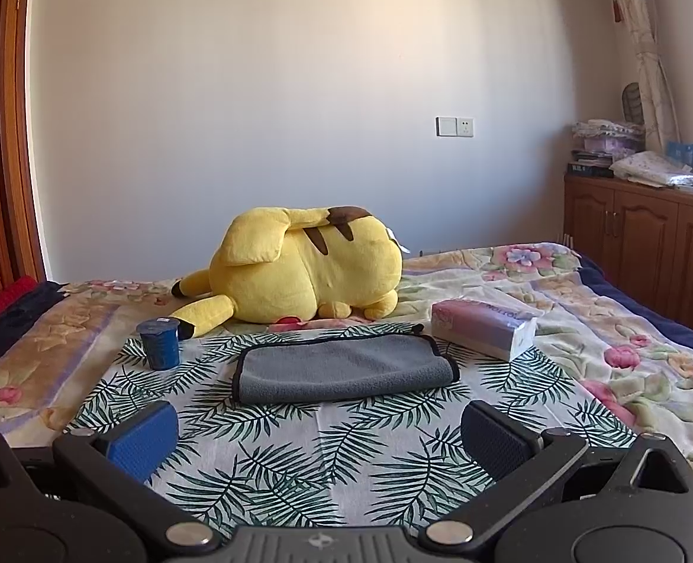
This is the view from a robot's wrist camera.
Tell me the distance from the camera to the spot at [145, 80]. I need it in centimetres. Round it. Just the number.
Answer: 161
How far is the spot at [589, 101] away from the spot at [527, 251]? I need it in centimetres. Round it. Just the number.
Answer: 126
Say the depth of the spot at [447, 156]. I need it in centimetres. Round it. Just the number.
Answer: 186
